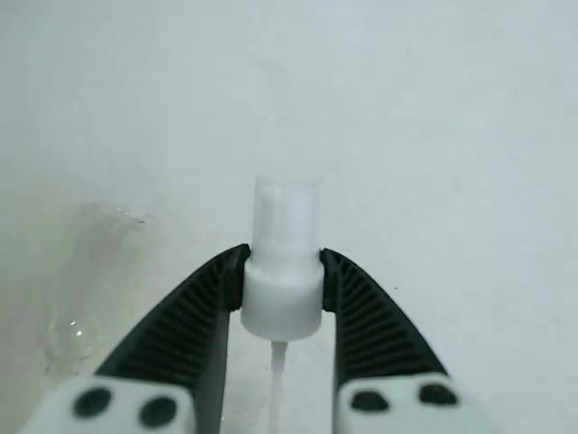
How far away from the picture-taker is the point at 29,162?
27.2cm

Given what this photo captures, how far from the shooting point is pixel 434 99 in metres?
0.288

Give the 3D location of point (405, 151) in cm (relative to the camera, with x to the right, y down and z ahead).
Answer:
(7.5, -4.6, 28.4)

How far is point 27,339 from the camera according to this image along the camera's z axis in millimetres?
267

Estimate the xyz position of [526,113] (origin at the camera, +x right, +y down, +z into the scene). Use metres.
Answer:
(0.163, -0.073, 0.290)

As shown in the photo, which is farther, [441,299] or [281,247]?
[441,299]

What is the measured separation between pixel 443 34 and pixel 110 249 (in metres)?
0.274

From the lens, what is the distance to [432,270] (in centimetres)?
27.9

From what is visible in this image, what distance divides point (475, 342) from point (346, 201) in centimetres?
12.9

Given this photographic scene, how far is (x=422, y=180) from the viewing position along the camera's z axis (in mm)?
283

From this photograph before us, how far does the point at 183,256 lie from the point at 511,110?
0.250 metres

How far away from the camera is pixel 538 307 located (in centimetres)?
28.0

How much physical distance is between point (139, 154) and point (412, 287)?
205mm

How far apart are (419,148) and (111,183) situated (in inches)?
8.32

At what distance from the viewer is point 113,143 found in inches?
10.84

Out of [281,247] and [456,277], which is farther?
[456,277]

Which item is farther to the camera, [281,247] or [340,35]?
[340,35]

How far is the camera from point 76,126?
0.275 metres

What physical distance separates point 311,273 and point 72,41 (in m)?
0.259

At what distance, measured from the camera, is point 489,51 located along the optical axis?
11.50 inches

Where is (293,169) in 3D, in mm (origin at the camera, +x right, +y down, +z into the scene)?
(-3, -33, 279)
